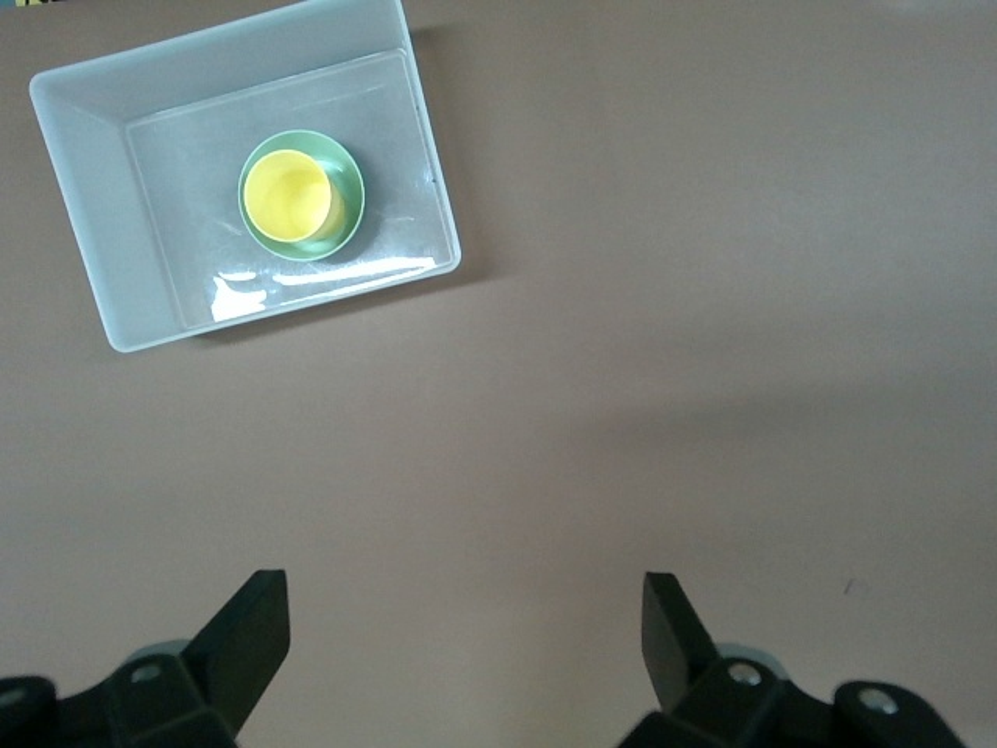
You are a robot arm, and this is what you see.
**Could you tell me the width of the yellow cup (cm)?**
~8 centimetres

